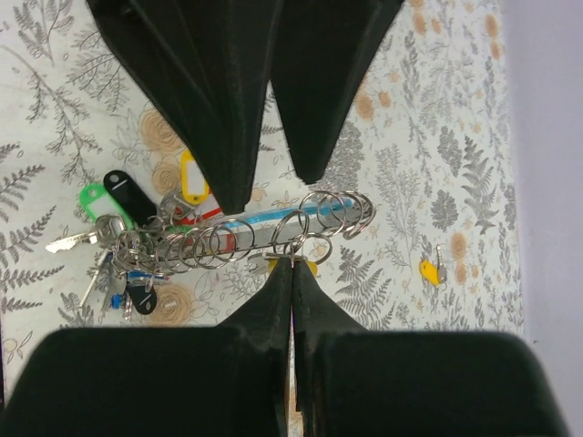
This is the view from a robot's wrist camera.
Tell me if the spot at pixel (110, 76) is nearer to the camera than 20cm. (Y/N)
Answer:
N
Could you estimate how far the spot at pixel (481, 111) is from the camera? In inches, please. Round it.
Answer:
Maybe 22in.
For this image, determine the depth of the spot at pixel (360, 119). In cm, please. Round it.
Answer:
Roughly 42cm.
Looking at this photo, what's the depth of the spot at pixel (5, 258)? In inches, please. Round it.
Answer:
The spot at pixel (5, 258) sits about 9in away.
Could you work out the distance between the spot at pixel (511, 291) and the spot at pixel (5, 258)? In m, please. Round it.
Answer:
approx 0.67m
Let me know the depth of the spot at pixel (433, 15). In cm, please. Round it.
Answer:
It's roughly 50cm from the lens.
